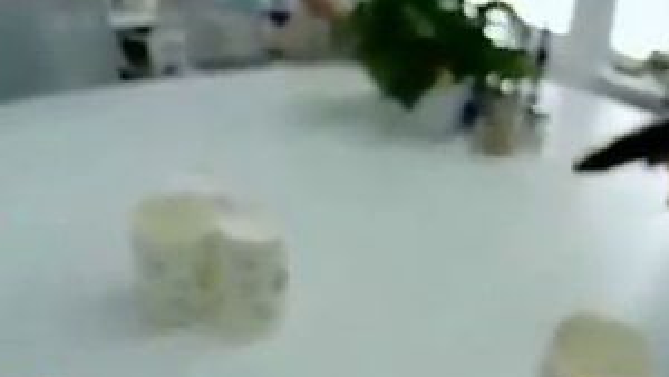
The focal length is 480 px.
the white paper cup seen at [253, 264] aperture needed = 2.0 inches
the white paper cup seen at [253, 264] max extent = 3.7 inches
